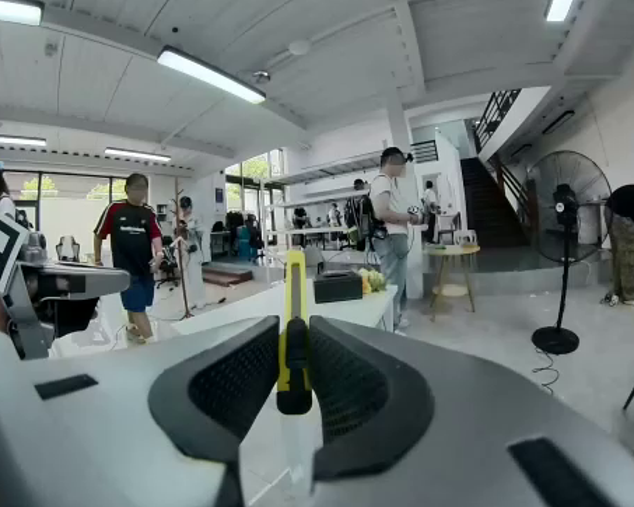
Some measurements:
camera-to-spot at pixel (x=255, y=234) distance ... 510 cm
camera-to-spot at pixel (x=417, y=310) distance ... 239 cm
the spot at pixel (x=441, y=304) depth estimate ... 241 cm
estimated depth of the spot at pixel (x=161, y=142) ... 262 cm
